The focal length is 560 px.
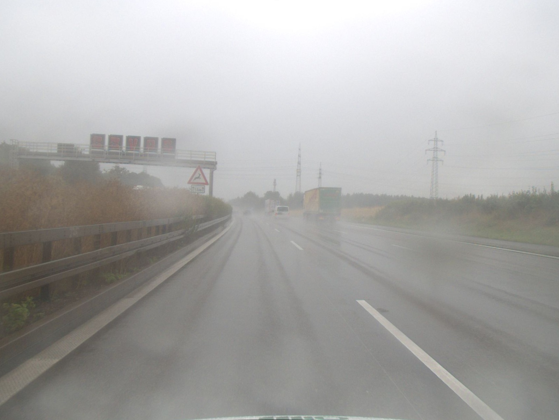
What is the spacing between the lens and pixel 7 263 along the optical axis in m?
7.15

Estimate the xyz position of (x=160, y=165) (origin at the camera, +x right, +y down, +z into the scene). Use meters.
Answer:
(-6.38, -2.30, 30.14)

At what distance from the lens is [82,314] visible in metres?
7.68

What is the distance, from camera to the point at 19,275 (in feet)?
22.1

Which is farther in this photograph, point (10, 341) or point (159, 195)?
point (159, 195)

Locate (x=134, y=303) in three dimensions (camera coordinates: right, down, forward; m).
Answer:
(-2.27, 1.39, 8.81)

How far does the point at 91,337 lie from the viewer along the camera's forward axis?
6538mm

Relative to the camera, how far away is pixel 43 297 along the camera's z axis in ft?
27.9

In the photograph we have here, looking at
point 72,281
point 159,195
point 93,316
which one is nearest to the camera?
point 93,316

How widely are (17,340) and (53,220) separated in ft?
9.97

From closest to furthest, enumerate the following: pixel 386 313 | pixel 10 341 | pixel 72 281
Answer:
1. pixel 10 341
2. pixel 386 313
3. pixel 72 281

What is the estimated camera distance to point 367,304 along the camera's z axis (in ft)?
29.7

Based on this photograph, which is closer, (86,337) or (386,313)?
(86,337)

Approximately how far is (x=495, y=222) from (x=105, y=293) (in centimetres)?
3715

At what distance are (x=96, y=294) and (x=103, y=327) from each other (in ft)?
4.91

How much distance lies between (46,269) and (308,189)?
181 ft

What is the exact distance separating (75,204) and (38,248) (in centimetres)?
112

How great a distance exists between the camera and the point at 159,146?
98.3 ft

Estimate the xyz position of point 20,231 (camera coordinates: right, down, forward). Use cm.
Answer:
(-320, 26, 695)

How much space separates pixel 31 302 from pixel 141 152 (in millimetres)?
23825

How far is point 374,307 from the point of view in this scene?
867cm

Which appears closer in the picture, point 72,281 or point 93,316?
point 93,316

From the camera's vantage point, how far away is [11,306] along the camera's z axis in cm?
623
